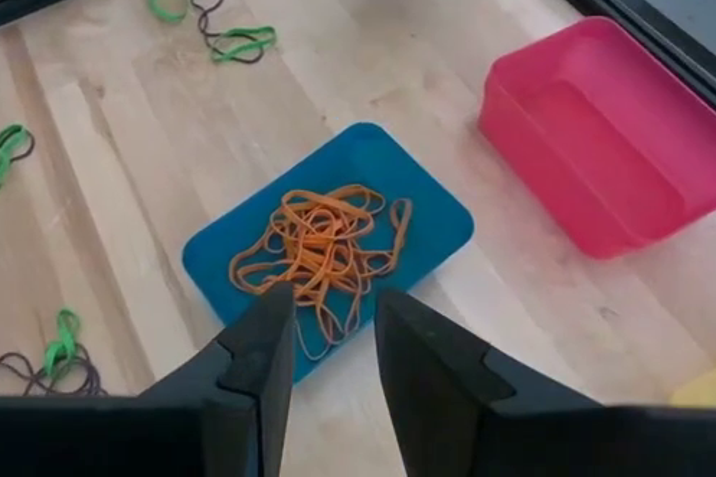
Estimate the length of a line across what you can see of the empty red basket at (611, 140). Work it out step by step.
Actual size ≈ 19.4 cm
Edges: (535, 42), (689, 223)
Apparent size = √((689 − 535)² + (223 − 42)²) = 238 px
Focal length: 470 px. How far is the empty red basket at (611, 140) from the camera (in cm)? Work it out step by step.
Distance = focal length × actual size / apparent size = 470 × 19.4 / 238 = 38.3 cm
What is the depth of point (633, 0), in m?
0.473
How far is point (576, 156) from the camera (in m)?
0.420
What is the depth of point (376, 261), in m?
0.386
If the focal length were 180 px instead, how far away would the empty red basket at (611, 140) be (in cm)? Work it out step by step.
Distance = focal length × actual size / apparent size = 180 × 19.4 / 238 = 14.7 cm
